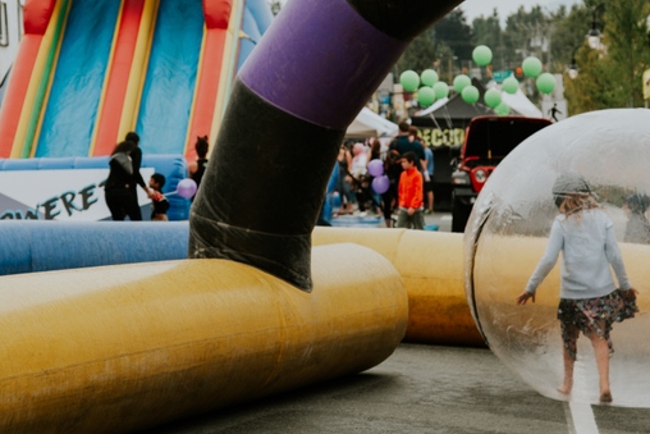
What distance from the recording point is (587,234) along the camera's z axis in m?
6.14

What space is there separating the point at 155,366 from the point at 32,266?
3.12m

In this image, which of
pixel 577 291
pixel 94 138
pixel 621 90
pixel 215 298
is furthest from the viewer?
pixel 621 90

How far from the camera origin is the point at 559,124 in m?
6.65

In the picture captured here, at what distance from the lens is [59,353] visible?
6144mm

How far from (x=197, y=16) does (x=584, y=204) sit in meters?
15.2

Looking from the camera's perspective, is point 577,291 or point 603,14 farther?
point 603,14

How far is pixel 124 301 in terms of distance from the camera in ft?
22.3

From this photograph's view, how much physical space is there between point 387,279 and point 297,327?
142 centimetres

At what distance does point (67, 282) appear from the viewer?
6769 millimetres

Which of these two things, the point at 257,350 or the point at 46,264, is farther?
the point at 46,264

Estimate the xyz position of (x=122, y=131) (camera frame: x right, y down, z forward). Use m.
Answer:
(-3.00, -1.27, 19.48)

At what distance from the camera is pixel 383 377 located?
30.5ft

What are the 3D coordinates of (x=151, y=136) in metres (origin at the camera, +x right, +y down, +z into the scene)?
(-2.56, -1.19, 19.46)

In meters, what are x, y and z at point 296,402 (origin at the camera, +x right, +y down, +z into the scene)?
(-0.18, 1.15, 8.23)

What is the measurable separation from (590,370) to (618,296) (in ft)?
1.21

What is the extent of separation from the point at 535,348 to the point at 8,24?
128 feet

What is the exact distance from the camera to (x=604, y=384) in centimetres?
615

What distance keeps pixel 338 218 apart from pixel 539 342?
17.6 metres

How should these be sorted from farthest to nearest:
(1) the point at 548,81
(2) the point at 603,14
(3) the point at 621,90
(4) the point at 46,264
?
(2) the point at 603,14 > (3) the point at 621,90 > (1) the point at 548,81 > (4) the point at 46,264

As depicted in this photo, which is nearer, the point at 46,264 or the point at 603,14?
the point at 46,264

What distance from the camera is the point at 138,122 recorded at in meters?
19.6

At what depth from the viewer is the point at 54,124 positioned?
19.9m
